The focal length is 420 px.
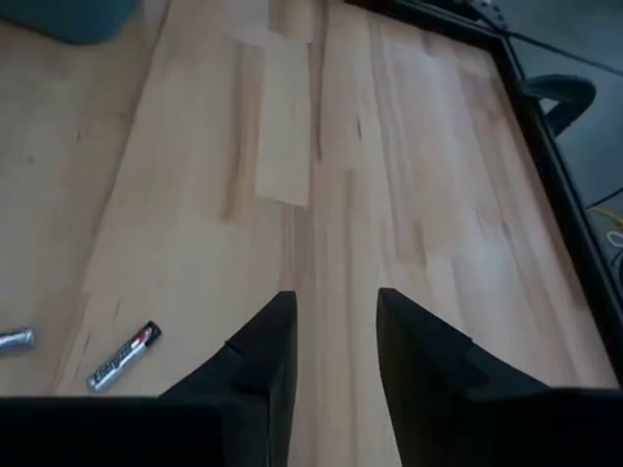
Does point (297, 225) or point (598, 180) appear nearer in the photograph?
point (297, 225)

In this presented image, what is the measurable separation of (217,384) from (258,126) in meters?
0.301

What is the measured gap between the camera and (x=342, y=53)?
43.5cm

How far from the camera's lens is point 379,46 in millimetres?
469

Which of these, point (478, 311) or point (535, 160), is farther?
point (535, 160)

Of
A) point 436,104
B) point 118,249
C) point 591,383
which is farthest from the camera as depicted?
point 436,104

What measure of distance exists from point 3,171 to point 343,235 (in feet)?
0.735

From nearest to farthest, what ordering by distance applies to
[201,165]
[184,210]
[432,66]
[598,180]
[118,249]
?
[118,249], [184,210], [201,165], [432,66], [598,180]

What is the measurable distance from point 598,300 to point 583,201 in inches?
3.95

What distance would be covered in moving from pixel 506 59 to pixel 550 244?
0.259 m

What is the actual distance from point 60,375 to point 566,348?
34.6 cm

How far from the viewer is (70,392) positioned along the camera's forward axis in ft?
0.652

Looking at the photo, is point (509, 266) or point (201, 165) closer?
point (201, 165)

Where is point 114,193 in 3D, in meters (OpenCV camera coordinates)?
(-0.126, -0.025, 0.263)

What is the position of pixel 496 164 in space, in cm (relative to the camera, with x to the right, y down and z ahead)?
(18.2, -6.9, 42.8)

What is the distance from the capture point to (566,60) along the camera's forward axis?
2.713 meters

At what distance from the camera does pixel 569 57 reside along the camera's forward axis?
274.3 centimetres

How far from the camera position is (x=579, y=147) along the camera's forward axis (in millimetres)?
2245

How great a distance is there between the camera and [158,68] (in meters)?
0.334

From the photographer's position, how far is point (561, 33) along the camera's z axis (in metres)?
2.893

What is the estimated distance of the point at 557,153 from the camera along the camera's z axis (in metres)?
0.446

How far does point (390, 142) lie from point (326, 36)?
5.72 inches

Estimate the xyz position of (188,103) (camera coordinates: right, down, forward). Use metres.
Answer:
(-0.096, -0.102, 0.325)
